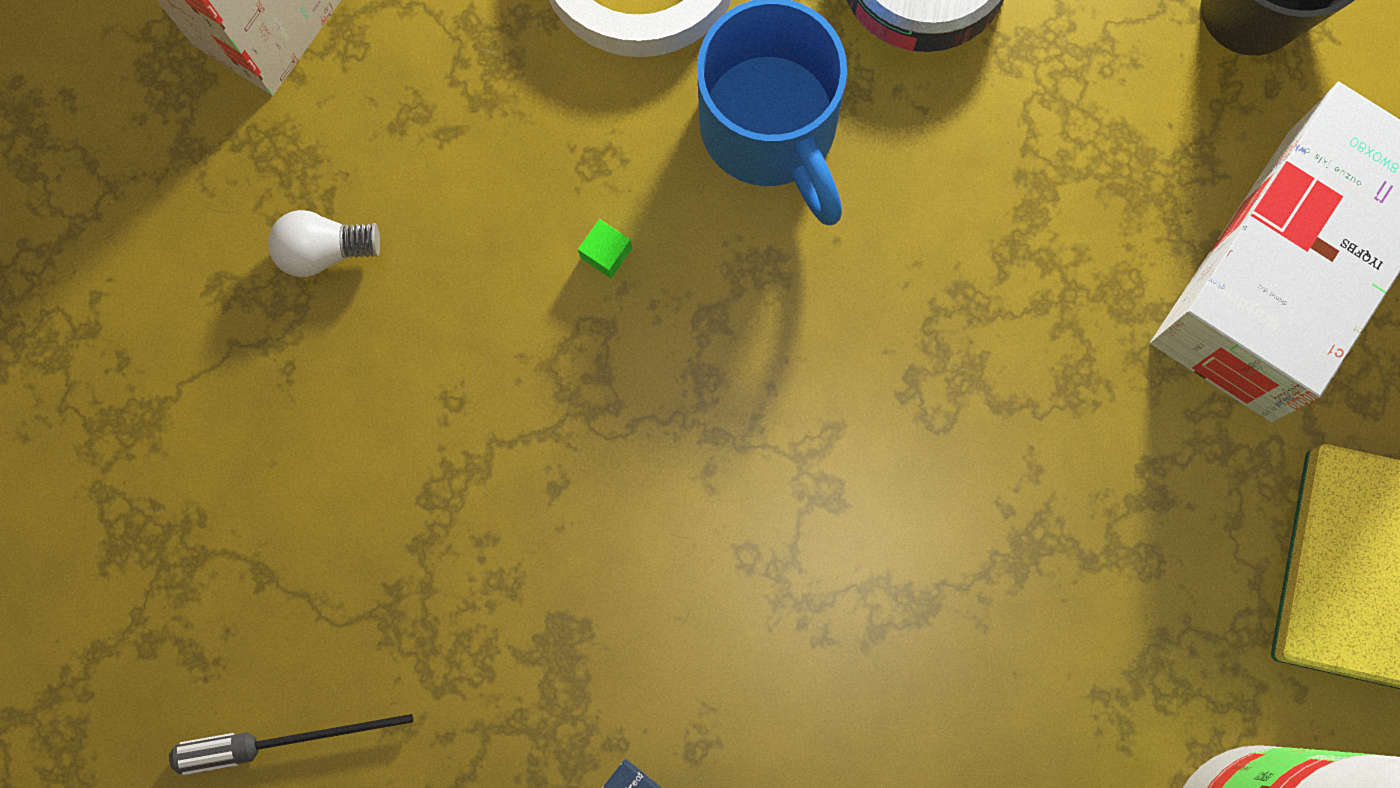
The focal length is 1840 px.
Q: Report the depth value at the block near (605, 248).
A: 89.6 cm
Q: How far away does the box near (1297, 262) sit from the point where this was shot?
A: 83.2 cm
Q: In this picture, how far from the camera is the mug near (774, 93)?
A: 92.3 cm
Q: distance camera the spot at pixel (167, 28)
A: 93.7 cm
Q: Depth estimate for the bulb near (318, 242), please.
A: 88.8 cm
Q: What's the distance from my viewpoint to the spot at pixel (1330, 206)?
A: 83.6 cm
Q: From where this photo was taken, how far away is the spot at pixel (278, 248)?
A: 88.7 cm
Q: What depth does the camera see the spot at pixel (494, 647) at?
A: 88.3 cm
